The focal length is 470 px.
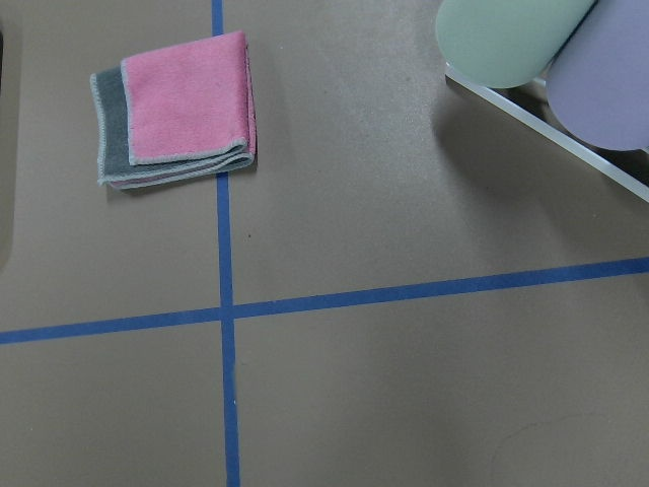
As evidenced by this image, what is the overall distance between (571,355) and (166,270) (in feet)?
0.979

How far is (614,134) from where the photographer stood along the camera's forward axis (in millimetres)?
261

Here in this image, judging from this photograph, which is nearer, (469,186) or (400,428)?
(400,428)

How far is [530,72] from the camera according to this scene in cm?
28.5

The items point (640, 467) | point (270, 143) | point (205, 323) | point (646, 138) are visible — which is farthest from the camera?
point (270, 143)

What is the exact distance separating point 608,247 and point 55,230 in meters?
0.429

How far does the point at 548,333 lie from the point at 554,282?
35 millimetres

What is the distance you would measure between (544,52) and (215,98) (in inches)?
9.51

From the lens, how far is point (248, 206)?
1.220 ft

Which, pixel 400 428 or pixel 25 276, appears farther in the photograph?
pixel 25 276

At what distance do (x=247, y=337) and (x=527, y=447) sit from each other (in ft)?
0.665

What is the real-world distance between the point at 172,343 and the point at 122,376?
0.048 metres

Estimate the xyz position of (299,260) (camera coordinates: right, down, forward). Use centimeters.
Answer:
(-1.8, 1.3, 35.5)

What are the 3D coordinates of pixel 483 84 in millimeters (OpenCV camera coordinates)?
(102, -101, 299)

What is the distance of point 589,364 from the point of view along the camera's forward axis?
0.304 meters

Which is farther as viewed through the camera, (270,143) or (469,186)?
(270,143)

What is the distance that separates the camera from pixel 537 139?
34.1 centimetres

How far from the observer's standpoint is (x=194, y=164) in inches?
14.78

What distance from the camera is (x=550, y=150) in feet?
1.110

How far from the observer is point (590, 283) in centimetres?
31.5

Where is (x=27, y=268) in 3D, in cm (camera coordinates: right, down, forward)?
(-24.9, 2.1, 39.6)

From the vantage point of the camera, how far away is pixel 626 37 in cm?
22.3

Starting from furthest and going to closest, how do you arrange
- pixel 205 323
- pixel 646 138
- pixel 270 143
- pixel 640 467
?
1. pixel 270 143
2. pixel 205 323
3. pixel 640 467
4. pixel 646 138
